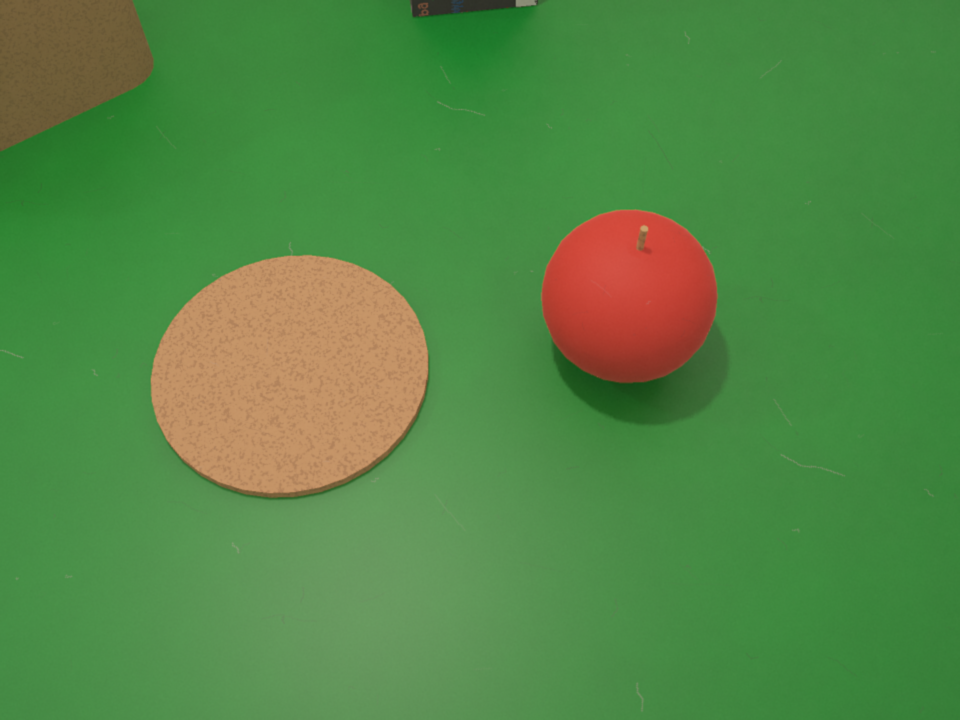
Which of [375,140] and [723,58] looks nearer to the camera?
[375,140]

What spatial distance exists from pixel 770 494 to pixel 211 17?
338mm

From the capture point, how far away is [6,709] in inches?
12.00

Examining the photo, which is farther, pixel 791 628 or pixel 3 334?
pixel 3 334

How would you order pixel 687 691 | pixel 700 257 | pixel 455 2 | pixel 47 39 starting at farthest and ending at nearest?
pixel 455 2 > pixel 47 39 > pixel 700 257 > pixel 687 691

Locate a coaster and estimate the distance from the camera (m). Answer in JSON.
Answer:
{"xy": [290, 376], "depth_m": 0.362}

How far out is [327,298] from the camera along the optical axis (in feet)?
1.25

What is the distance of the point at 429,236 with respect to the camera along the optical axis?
0.40 m

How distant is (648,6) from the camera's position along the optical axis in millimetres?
475

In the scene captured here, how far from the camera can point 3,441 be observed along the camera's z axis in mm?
353

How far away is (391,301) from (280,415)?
0.206ft

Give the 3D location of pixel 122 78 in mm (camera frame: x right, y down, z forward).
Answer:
(-160, -126, 437)

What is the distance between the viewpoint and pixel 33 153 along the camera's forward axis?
424 millimetres

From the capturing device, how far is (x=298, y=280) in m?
0.39

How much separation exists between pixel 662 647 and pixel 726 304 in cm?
13.9

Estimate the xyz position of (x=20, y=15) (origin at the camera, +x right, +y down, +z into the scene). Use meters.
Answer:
(-0.182, -0.136, 0.387)

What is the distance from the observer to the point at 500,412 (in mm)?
360

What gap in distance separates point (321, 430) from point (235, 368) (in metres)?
0.04
